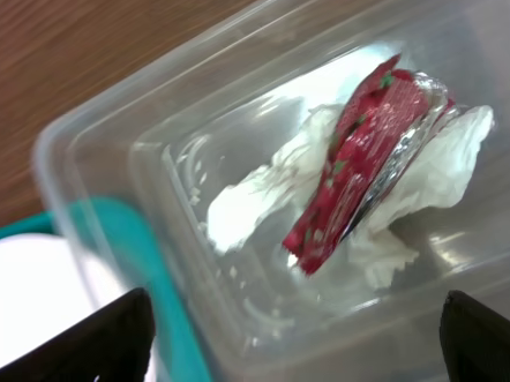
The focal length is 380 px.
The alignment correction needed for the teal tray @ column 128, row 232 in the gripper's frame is 120 mm left and 78 mm down.
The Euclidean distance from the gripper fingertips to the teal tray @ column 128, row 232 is 209 mm.
